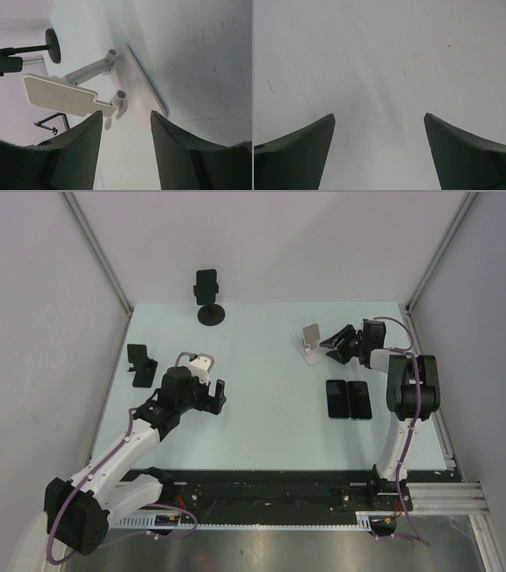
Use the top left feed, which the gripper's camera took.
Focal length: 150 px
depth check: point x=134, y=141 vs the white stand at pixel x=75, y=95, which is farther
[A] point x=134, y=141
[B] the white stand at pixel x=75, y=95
[A]
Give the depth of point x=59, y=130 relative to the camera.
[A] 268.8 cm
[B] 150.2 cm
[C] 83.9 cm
[C]
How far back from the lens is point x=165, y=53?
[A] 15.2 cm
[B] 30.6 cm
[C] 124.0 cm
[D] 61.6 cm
[A]
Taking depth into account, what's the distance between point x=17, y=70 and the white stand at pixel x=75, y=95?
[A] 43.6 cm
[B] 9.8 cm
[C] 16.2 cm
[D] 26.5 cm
[A]
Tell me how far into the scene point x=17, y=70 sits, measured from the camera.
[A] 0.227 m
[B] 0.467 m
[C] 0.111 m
[B]
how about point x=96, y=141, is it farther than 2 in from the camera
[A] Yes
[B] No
[A]
